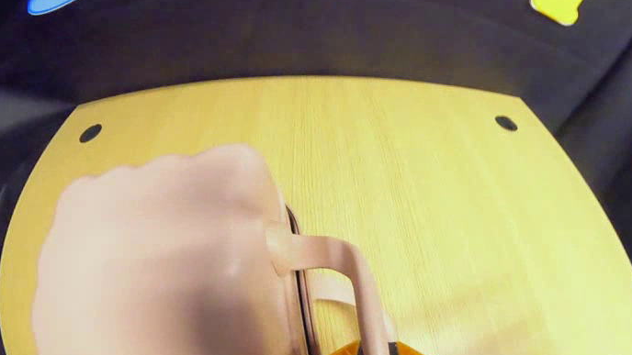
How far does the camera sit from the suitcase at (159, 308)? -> The suitcase at (159, 308) has a depth from the camera of 18.3 cm.
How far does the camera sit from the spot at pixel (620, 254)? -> The spot at pixel (620, 254) has a depth from the camera of 26.9 cm.
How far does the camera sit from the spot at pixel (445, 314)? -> The spot at pixel (445, 314) has a depth from the camera of 23.9 cm.
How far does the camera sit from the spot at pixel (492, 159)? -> The spot at pixel (492, 159) has a depth from the camera of 39.4 cm.
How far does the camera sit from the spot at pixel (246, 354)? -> The spot at pixel (246, 354) has a depth from the camera of 17.1 cm.
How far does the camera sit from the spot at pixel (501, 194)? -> The spot at pixel (501, 194) has a depth from the camera of 34.6 cm.
